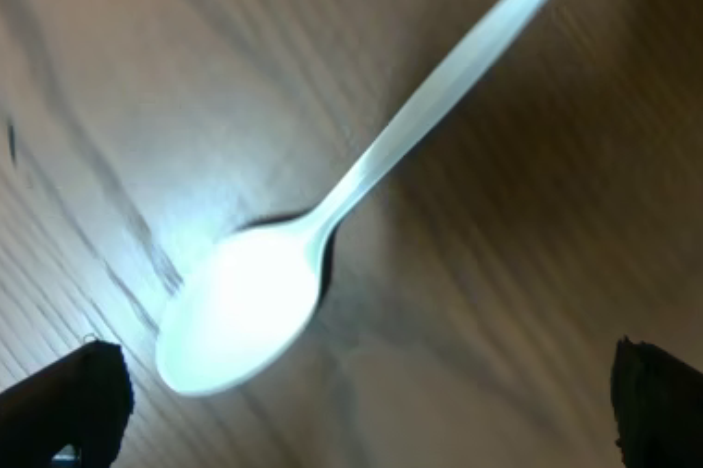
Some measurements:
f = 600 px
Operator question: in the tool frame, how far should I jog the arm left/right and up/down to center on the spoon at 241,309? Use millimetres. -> 40 mm to the left, 60 mm down.
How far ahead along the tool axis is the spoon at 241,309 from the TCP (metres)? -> 0.087 m.
